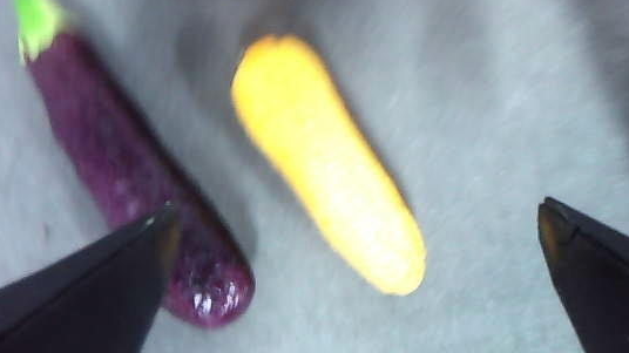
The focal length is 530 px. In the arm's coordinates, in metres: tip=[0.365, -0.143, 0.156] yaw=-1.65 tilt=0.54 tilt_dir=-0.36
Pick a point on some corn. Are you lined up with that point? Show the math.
Corn: pixel (326, 162)
Going straight down, the gripper lands at: (322, 208)
Gap right in the image ~ 0.001 m
Gap up in the image ~ 0.020 m
Image right, in the arm's axes = (cos(yaw), sin(yaw)) = (cos(-1.65), sin(-1.65)) = (-0.079, -0.997)
Image up, in the arm's axes = (-sin(yaw), cos(yaw)) = (0.997, -0.079)
Move = gap right * image right + gap up * image up = 0.001 * (-0.079, -0.997) + 0.020 * (0.997, -0.079) = (0.020, -0.003) m
Target = tip + move = (0.365, -0.143) + (0.020, -0.003) = (0.385, -0.146) m
Distance to move = sqrt(0.020**2 + (-0.003)**2) = 0.02022 m
Lined up (within 0.02 m)? 0.02022 >= 0.02, so no
